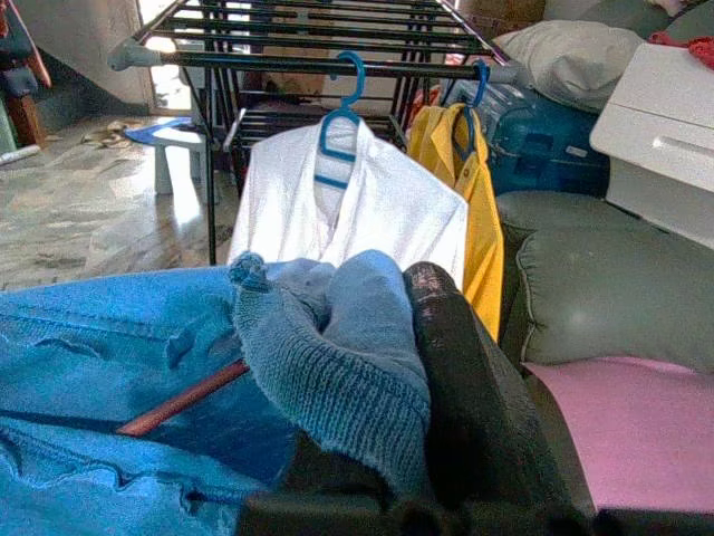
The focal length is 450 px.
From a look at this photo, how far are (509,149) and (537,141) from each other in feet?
0.20

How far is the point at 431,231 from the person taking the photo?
624 millimetres

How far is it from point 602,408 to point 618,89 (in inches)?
23.91

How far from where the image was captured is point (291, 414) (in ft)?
0.21

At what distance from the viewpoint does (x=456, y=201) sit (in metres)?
0.60

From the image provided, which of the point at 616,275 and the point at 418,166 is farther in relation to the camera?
the point at 616,275

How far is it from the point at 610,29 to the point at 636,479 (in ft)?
3.27

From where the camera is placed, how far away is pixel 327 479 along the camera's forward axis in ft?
0.21

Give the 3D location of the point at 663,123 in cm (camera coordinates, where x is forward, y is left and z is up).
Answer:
(80.4, -54.6, 25.3)

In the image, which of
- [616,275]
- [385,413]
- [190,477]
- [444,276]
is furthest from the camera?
[616,275]

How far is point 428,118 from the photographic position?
2.393 feet

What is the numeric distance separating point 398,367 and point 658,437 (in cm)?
73.5

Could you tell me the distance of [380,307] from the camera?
0.08 metres

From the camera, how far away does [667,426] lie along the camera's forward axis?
0.64 m

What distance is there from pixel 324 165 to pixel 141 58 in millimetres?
287

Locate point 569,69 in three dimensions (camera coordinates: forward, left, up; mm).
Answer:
(1009, -474, 439)

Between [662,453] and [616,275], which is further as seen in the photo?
[616,275]

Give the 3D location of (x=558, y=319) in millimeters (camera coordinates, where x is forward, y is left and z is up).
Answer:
(729, -323, -91)

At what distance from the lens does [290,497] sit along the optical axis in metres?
0.06

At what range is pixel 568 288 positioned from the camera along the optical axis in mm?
740

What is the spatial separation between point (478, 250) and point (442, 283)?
566mm

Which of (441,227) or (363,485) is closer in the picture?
(363,485)

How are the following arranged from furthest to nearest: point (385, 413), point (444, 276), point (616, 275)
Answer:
1. point (616, 275)
2. point (444, 276)
3. point (385, 413)
